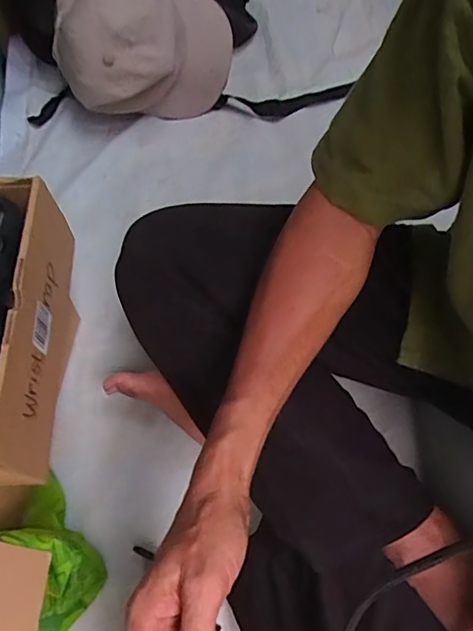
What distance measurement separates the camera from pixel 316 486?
428mm

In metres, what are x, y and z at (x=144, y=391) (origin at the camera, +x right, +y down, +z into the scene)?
(-0.093, 0.078, 0.500)

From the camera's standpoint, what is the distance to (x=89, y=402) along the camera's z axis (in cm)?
55.7

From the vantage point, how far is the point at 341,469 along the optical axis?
0.44m

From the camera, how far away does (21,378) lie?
389 mm

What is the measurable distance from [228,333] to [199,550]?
7.16 inches

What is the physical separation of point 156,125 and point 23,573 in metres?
0.63

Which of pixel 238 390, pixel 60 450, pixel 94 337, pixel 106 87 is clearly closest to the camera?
pixel 238 390

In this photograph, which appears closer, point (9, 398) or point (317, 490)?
point (9, 398)

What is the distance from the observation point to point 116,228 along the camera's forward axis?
0.69 metres

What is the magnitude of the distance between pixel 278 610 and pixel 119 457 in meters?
0.22

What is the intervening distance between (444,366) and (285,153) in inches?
18.37

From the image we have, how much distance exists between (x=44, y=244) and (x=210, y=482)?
309mm

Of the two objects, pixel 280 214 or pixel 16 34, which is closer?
pixel 280 214

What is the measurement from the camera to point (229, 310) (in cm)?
41.4

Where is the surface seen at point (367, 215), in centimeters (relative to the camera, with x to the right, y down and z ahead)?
(9.9, -7.5, 38.3)

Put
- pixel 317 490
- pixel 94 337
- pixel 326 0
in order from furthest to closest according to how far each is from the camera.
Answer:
1. pixel 326 0
2. pixel 94 337
3. pixel 317 490

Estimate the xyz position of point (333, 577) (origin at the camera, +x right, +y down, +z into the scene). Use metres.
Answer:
(0.079, 0.213, 0.399)

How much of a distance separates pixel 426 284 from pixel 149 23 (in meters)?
0.50

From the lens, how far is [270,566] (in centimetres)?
43.1

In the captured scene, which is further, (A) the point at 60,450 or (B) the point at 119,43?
(B) the point at 119,43

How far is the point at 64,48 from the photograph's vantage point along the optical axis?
0.67 m

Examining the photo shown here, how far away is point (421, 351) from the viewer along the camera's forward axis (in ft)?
1.44
